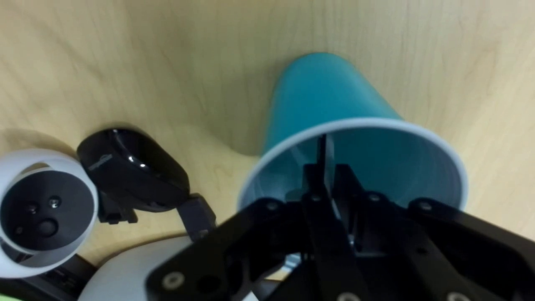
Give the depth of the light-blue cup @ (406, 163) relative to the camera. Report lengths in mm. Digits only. 169
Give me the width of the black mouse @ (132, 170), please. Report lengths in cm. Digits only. 6
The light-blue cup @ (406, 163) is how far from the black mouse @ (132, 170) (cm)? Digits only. 19
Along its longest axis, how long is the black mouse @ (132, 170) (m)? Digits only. 0.09
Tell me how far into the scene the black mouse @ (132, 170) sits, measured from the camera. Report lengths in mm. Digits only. 230
